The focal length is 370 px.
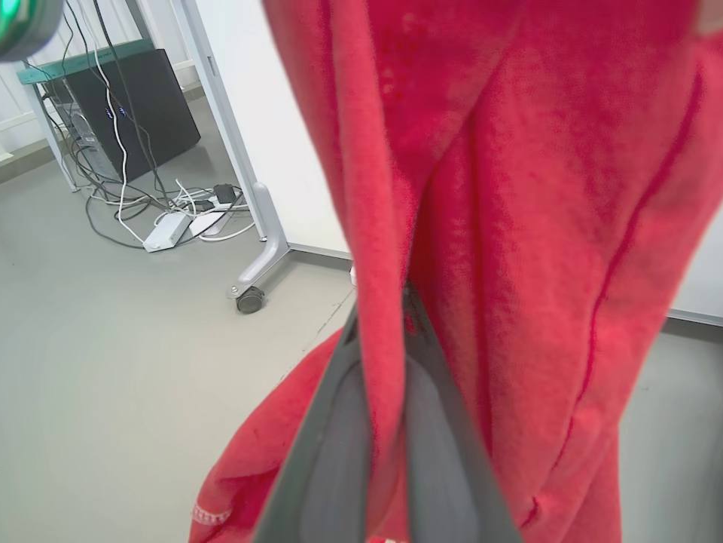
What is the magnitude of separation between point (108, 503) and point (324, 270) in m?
0.601

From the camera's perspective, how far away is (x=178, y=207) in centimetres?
136.3

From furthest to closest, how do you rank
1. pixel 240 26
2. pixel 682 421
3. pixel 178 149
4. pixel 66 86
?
1. pixel 178 149
2. pixel 66 86
3. pixel 240 26
4. pixel 682 421

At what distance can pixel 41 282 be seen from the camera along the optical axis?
114.2cm

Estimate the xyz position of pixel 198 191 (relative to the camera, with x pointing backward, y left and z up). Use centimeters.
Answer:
(-153.2, 65.8, 32.4)

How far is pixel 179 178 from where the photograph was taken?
1684 mm

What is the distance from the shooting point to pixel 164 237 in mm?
1202

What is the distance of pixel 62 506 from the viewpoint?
23.28 inches

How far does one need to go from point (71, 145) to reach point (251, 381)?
5.035 feet

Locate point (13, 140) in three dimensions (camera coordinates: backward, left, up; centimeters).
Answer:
(-203.7, 188.4, 70.6)

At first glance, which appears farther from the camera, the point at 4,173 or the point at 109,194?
the point at 4,173

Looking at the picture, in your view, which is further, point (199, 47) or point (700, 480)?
point (199, 47)

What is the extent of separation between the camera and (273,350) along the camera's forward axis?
2.543 feet

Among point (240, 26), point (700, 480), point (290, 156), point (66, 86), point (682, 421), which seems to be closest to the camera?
point (700, 480)

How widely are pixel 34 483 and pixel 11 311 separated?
629mm

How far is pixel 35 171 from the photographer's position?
2083 millimetres

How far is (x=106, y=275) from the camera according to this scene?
111.6 cm

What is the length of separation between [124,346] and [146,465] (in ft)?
1.092

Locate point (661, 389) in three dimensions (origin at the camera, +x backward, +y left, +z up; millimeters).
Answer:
(-557, -491, -195)

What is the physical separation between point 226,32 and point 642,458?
0.958 metres

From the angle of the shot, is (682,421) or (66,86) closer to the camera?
(682,421)

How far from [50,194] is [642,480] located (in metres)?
2.301

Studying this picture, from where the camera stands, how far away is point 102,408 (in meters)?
0.734
